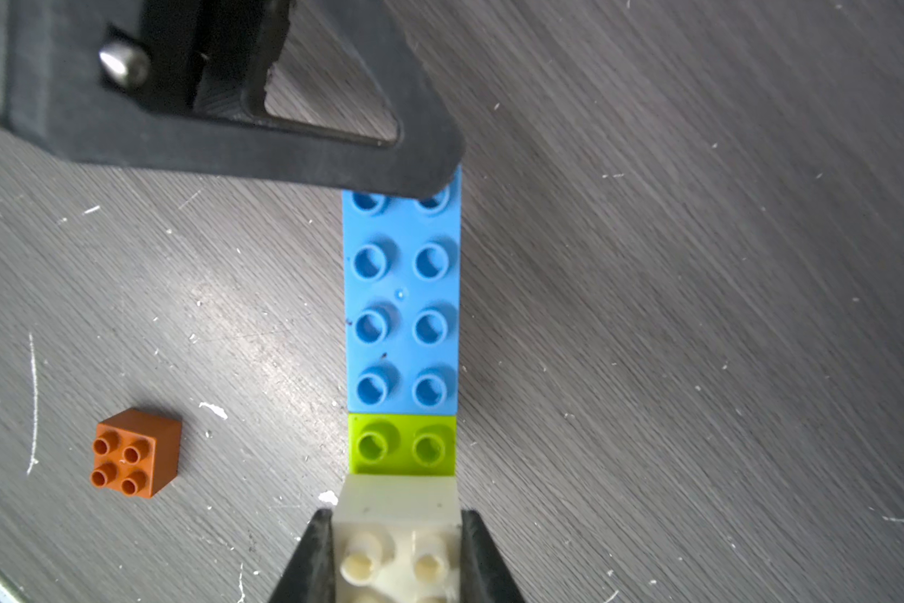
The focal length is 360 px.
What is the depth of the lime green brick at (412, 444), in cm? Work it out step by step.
Physical size ~ 2.8 cm
Edge pixels: (349, 443), (455, 446)
Size in the image = sqrt((455 - 349)**2 + (446 - 443)**2) = 106 px
Depth = focal length * physical size / size in the image = 360 * 2.8 / 106 = 9.5 cm
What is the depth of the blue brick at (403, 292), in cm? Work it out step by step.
Physical size ~ 2.9 cm
Edge pixels: (345, 292), (459, 292)
Size in the image = 459 - 345 = 114 px
Depth = focal length * physical size / size in the image = 360 * 2.9 / 114 = 9.2 cm
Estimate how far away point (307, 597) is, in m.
0.063
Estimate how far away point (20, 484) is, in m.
0.211
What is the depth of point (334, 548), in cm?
8.1
